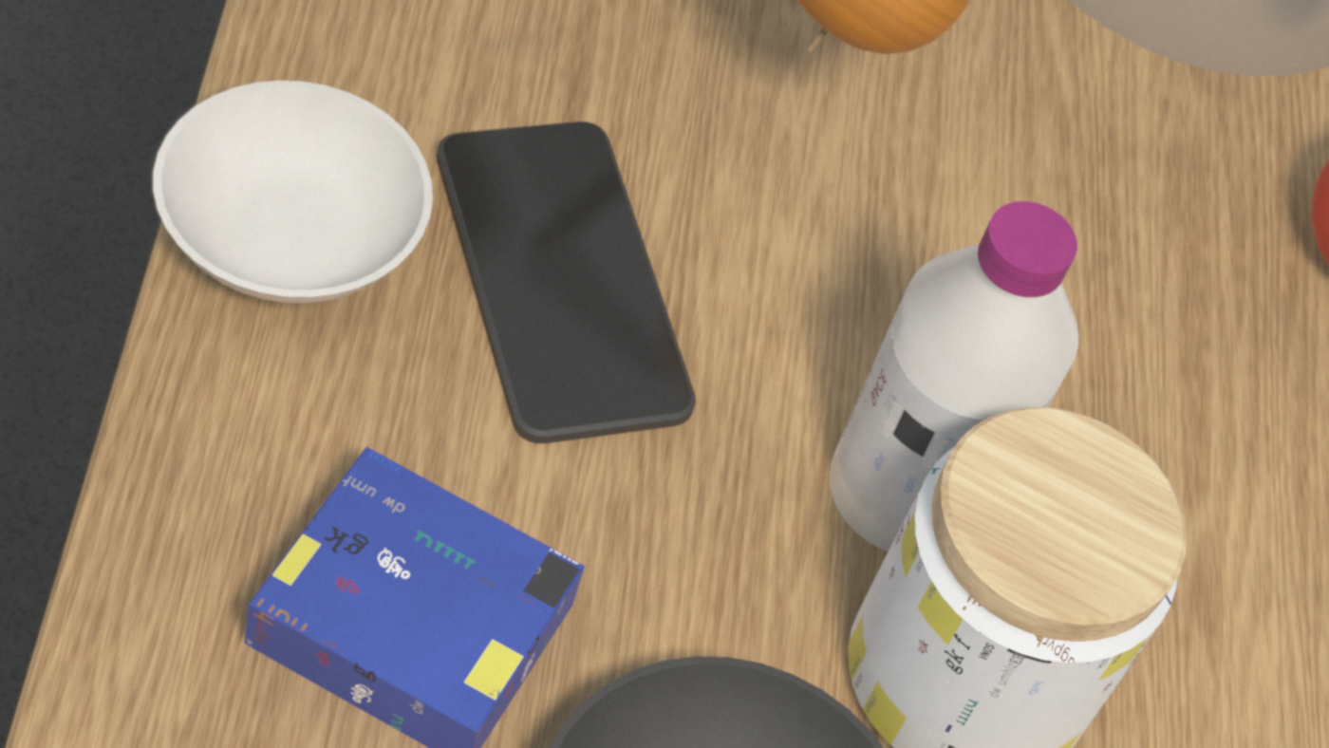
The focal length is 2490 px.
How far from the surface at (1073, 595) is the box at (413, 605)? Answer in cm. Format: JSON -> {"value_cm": 21.9}
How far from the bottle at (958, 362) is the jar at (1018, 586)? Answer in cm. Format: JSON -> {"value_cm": 8.7}
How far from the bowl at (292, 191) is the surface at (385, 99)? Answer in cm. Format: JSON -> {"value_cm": 6.5}
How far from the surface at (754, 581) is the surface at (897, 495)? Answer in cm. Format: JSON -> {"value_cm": 6.0}
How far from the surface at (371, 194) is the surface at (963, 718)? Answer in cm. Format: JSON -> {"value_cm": 30.8}
